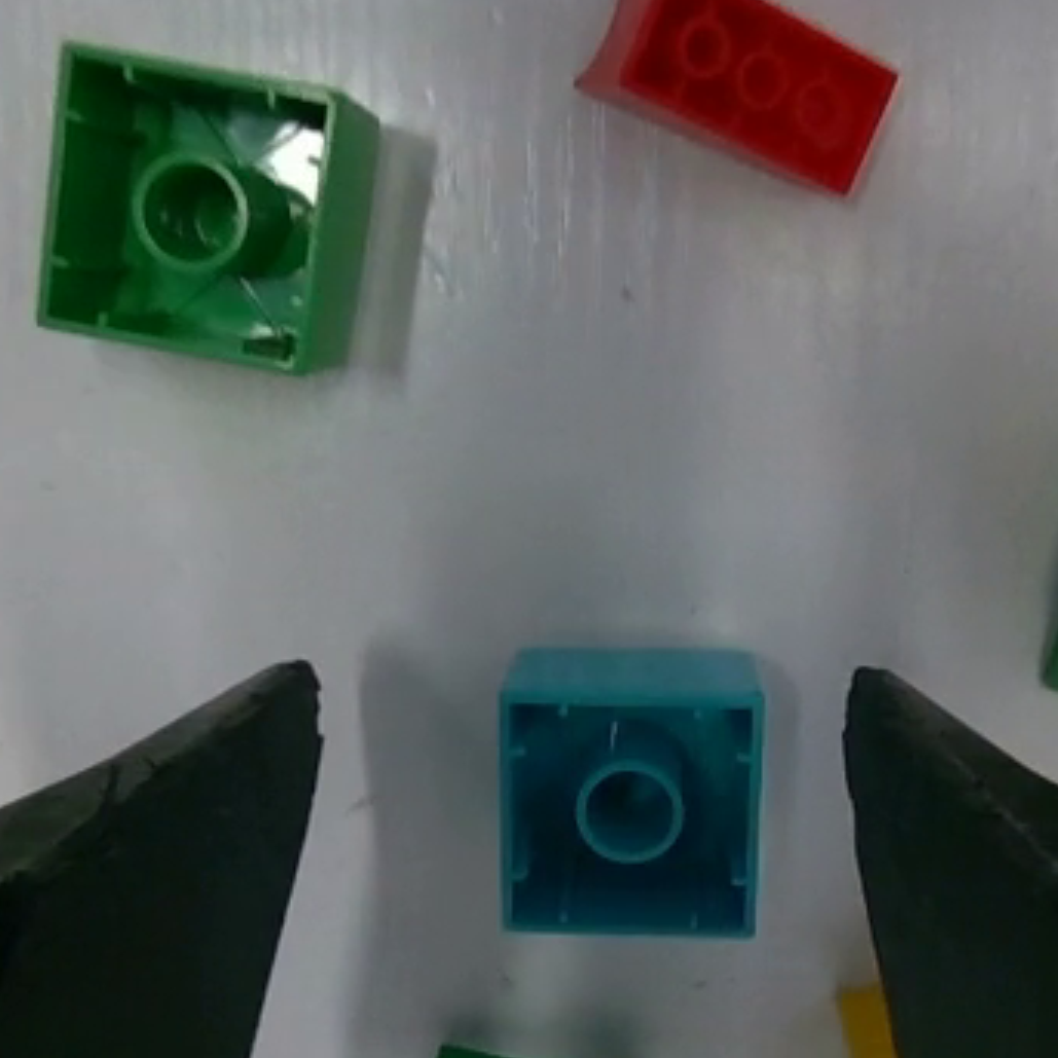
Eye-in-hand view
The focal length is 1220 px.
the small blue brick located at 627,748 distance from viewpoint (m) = 0.15
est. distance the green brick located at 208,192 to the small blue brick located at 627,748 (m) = 0.08
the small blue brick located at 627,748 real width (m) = 0.03
